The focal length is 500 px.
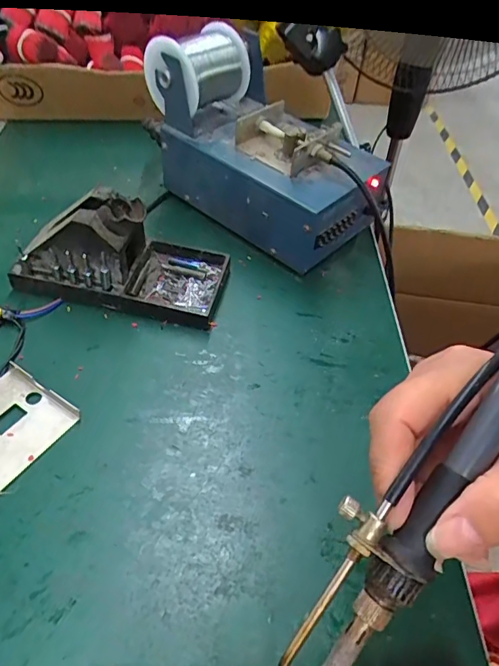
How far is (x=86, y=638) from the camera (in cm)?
24.7

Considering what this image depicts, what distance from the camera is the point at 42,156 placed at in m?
0.56

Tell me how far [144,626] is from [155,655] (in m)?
0.01

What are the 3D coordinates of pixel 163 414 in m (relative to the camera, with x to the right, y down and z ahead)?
(-0.059, 0.055, 0.337)

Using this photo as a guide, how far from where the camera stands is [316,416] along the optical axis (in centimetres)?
34.6

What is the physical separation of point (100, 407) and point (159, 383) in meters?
0.04

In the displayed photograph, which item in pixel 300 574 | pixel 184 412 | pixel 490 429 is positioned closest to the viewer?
pixel 490 429

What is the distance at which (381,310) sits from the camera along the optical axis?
430 millimetres

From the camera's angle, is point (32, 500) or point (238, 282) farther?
point (238, 282)

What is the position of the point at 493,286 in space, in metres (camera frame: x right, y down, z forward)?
(0.449, -0.085, 0.914)

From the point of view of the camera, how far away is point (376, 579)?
0.18 meters

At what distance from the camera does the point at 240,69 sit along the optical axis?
0.46 meters

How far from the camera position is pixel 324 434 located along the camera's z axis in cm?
33.5

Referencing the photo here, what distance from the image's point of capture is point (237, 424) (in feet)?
1.10

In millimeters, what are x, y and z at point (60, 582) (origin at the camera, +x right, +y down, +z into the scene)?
(-100, 132, 263)

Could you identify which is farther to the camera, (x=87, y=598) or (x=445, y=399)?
(x=87, y=598)

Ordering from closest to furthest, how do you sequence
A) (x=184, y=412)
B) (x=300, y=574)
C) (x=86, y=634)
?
(x=86, y=634) < (x=300, y=574) < (x=184, y=412)

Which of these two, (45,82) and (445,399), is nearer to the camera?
(445,399)

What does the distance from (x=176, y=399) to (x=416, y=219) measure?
2396 mm

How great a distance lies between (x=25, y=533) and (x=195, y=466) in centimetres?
10.2

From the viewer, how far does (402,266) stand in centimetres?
90.7

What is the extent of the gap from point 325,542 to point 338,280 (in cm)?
23.3

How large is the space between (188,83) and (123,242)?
0.538ft
